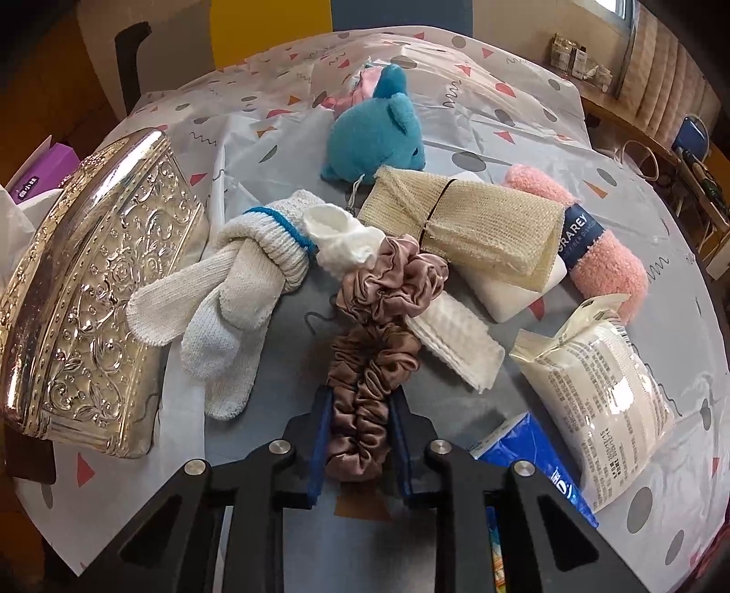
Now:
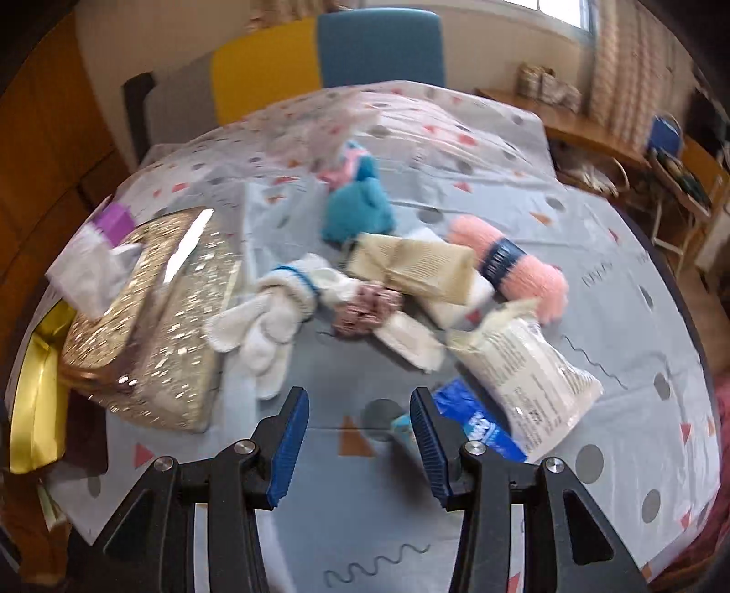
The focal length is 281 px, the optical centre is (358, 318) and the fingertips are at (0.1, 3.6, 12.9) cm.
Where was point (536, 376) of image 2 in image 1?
[628, 413]
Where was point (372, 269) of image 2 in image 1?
[399, 221]
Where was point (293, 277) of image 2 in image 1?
[266, 225]
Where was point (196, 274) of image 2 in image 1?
[120, 223]
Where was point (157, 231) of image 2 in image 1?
[83, 166]
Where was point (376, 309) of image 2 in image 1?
[412, 282]
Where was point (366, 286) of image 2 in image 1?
[396, 241]
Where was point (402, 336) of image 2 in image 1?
[448, 332]
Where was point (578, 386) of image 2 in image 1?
[659, 423]
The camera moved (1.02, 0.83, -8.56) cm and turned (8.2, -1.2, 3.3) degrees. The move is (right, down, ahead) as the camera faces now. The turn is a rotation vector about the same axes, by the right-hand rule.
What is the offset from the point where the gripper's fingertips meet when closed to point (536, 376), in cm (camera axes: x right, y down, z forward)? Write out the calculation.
Match in image 1: (628, 413)
Lens distortion: too large to triangulate
Depth ≈ 15.2 cm
Right of the camera ≈ 11.5 cm
Down from the camera ≈ 3.7 cm
Offset = (right, down, depth) - fingertips = (11.5, 3.7, 15.2) - (0.1, 3.6, 12.9) = (11.4, 0.1, 2.3) cm
Between the fingers? no
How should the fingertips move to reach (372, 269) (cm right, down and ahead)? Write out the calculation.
Match in image 1: (399, 221)
Lens distortion: small
Without the rotation = (399, 221) rotated by (-8.2, 1.2, -3.3) degrees = (399, 262)
Shift in x = 399 - 372 = 27 px
Pixels from centre = 399 - 358 = 41 px
Depth = (focal length * move right - pixels from centre * move ahead) / shift = (281 * 1.02 - 41 * (-8.56)) / 27 = (286.62 - (-350.96)) / 27 = 637.58 / 27 = 23.6 cm
Right of the camera = (x - centre x) * depth / focal length = (372 - 358) * 23.6 / 281 = 1.2 cm
Down from the camera = (y - centre y) * depth / focal length = (269 - 318) * 23.6 / 281 = -4.1 cm
Offset = (right, down, depth) - fingertips = (1.2, -4.1, 23.6) - (0.1, 3.6, 12.9) = (1.1, -7.7, 10.7) cm
Between the fingers? no
